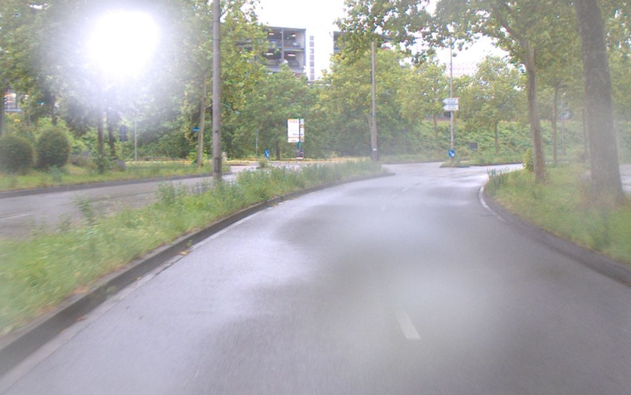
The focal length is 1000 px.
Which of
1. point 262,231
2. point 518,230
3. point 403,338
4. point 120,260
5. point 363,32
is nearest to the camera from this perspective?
point 403,338

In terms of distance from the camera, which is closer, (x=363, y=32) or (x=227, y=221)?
(x=227, y=221)

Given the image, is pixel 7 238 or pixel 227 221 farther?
pixel 227 221

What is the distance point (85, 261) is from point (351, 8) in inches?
1078

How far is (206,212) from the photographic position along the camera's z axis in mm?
18981

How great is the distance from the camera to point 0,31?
40.7 meters

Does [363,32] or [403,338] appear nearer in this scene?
[403,338]

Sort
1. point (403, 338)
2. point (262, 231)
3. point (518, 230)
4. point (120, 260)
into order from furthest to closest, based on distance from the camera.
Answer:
point (518, 230) → point (262, 231) → point (120, 260) → point (403, 338)

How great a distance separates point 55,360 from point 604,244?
9718 millimetres

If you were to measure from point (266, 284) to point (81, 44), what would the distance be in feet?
116

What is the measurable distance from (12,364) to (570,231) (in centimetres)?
1214

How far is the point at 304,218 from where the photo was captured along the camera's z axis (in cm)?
2218

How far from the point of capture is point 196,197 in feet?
75.7

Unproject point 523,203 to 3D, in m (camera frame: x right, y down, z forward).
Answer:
(4.92, 0.13, 23.78)

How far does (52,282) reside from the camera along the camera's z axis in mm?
8822

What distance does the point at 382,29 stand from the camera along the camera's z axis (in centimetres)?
3801

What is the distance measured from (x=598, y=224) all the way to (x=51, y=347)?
12.2 meters

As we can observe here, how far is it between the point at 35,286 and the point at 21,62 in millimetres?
30982

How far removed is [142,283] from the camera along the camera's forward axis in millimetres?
11325

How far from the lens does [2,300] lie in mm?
7900

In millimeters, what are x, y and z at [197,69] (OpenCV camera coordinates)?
(-6863, -7115, 57720)

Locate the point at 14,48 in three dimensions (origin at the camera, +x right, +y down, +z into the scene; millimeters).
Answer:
(-11600, -5465, 38019)

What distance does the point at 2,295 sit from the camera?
26.1 feet
